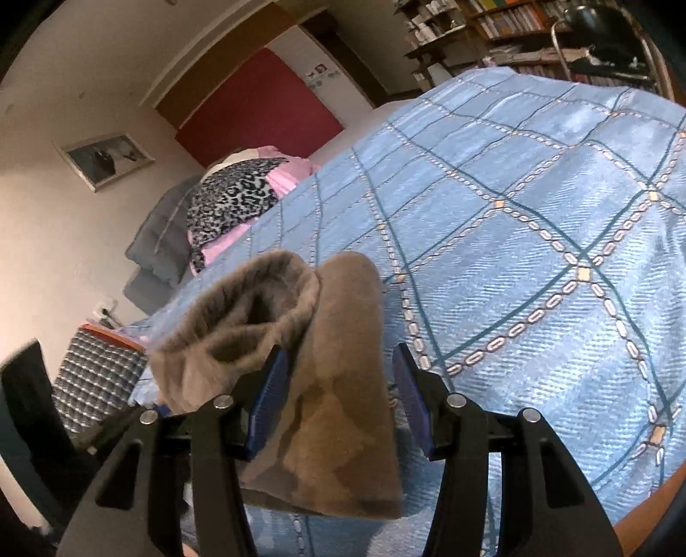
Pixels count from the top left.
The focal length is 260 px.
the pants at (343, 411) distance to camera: 0.130 m.
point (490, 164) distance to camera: 0.276 m.
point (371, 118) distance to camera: 2.093 m.
